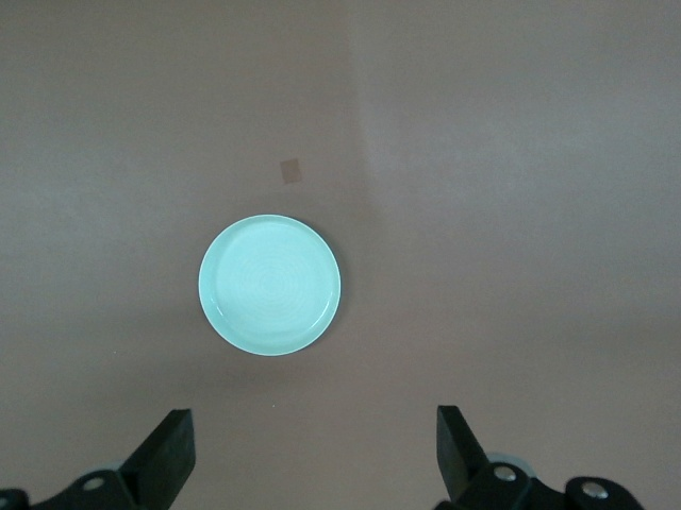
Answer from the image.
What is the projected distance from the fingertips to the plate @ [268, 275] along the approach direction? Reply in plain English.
Approximately 38.7 cm.

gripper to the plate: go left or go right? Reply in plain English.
Left!

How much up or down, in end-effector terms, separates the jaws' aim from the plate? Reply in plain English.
Looks like 0.7 cm up.

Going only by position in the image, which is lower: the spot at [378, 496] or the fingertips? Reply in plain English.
In the image, the spot at [378, 496] appears lower than the fingertips.

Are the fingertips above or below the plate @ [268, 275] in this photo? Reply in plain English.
The fingertips appear below the plate @ [268, 275] in the photo.

